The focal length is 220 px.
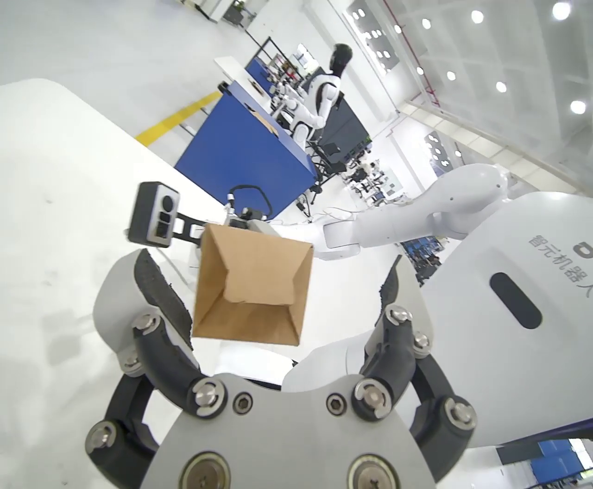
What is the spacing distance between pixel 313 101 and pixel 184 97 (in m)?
1.434

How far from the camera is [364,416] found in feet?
0.180

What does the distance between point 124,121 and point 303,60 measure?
17.410 ft

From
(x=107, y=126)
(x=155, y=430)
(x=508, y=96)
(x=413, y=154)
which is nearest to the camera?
(x=155, y=430)

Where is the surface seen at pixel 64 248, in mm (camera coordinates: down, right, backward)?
(-3, -342, -319)

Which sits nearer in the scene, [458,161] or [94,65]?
[94,65]

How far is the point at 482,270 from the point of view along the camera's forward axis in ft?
0.862

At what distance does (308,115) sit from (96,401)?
234.5 centimetres

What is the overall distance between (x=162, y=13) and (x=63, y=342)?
534.1cm

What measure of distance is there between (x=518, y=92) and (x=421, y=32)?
98.47 inches

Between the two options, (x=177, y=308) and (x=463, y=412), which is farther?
(x=177, y=308)

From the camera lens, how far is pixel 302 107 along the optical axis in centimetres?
199.1

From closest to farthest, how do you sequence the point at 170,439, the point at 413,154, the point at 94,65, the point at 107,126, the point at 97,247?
1. the point at 170,439
2. the point at 97,247
3. the point at 107,126
4. the point at 94,65
5. the point at 413,154

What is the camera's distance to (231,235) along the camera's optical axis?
152mm

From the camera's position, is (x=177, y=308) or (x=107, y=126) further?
(x=107, y=126)

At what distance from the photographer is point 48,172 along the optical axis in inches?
13.93

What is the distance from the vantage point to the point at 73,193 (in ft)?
1.211

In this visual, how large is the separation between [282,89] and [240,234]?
2384mm

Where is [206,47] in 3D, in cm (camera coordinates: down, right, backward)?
(-372.8, -150.4, -385.4)

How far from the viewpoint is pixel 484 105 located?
4511 mm

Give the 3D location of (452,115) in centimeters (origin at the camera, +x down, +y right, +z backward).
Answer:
(-350.2, 423.1, -543.2)

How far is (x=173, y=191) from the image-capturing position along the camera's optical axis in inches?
9.43

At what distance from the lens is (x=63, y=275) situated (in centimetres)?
30.1
